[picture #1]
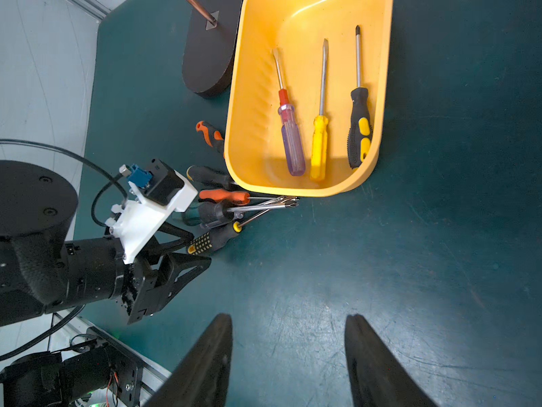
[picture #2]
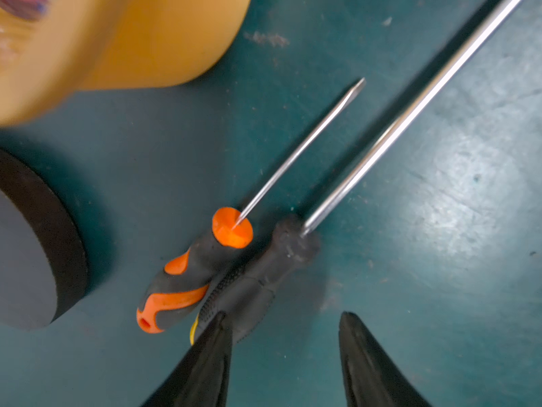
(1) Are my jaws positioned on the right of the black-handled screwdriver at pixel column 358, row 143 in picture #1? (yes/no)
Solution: no
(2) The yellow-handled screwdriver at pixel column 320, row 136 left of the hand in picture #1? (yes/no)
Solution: no
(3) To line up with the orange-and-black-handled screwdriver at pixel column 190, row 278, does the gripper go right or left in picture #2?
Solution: left
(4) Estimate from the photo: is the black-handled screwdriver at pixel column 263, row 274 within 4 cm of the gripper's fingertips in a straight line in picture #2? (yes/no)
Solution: yes
